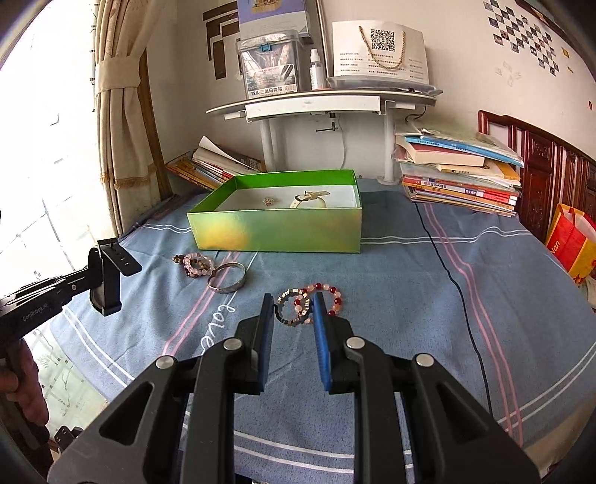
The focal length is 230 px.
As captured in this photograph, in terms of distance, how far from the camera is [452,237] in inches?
13.22

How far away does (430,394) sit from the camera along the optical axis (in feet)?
0.149

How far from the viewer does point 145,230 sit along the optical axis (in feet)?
1.614

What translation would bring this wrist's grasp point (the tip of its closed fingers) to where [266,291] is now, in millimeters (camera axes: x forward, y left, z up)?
(158, 37, -27)

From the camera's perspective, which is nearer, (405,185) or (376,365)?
(376,365)

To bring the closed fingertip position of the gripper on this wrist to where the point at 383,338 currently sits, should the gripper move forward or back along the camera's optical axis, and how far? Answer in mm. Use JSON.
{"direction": "forward", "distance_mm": 77}

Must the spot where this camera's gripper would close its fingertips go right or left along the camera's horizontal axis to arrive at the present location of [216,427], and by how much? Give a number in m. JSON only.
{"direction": "left", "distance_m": 0.019}

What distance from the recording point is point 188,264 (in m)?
0.325

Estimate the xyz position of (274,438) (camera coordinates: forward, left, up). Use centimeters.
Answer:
(13.2, 1.6, -15.6)

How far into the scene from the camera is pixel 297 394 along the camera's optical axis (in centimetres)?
16.8

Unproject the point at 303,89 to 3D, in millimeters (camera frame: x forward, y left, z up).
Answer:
(458, -20, 361)

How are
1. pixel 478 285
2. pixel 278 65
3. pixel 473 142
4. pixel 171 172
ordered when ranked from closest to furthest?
1. pixel 478 285
2. pixel 473 142
3. pixel 278 65
4. pixel 171 172

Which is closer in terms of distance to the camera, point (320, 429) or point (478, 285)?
point (320, 429)

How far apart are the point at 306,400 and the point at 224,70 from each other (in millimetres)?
835

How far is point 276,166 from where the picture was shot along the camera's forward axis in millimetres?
678

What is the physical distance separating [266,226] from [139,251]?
0.300 metres

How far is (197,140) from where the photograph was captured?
0.711 m

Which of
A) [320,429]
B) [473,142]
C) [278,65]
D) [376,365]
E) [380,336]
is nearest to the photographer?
[376,365]

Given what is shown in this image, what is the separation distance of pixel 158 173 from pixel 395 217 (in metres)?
0.633

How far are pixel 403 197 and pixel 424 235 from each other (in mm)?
160

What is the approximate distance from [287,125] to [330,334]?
0.683 metres

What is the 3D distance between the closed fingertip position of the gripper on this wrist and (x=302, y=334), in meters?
0.114

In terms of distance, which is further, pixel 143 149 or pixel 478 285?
pixel 143 149

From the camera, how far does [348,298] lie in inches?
10.29

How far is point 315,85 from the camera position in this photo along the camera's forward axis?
1.488 ft

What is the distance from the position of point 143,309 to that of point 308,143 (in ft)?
2.024

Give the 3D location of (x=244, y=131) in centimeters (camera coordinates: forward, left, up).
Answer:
(67.4, 16.4, 35.9)
